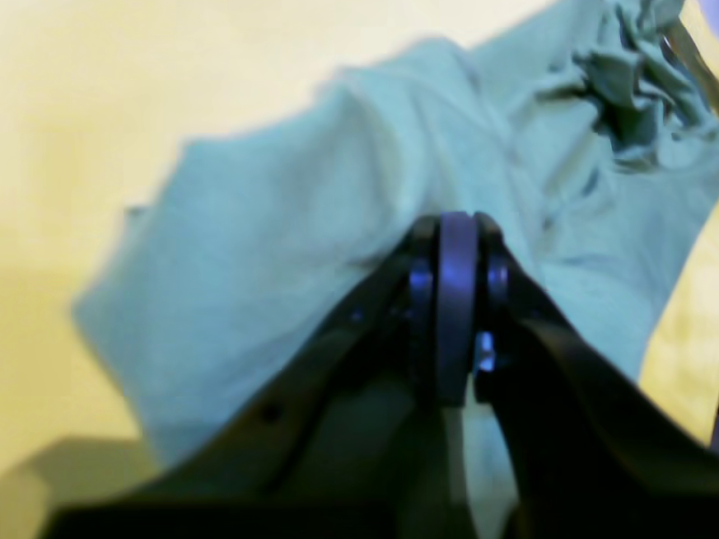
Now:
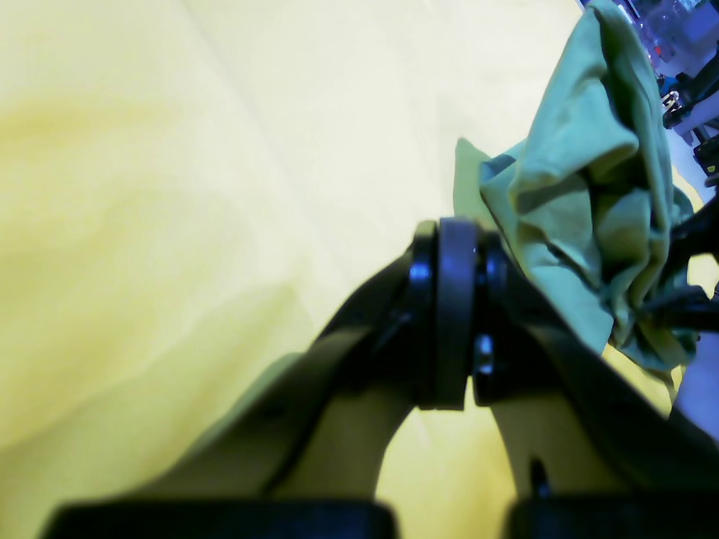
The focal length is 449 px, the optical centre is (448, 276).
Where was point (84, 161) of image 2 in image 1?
out of view
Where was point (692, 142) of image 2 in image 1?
out of view
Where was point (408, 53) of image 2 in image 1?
out of view
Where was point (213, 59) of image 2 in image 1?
out of view
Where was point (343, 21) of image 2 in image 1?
out of view
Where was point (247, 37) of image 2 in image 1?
out of view
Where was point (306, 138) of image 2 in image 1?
out of view
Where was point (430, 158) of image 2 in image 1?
[223, 99]
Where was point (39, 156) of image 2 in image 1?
out of view
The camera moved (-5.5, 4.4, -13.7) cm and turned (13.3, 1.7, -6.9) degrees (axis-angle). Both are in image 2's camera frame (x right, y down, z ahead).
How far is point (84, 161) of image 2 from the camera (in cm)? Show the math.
In image 1: out of view, so can't triangulate
Depth ≈ 14.7 cm
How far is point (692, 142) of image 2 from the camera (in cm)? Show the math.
In image 1: out of view, so can't triangulate
Depth ≈ 88.2 cm
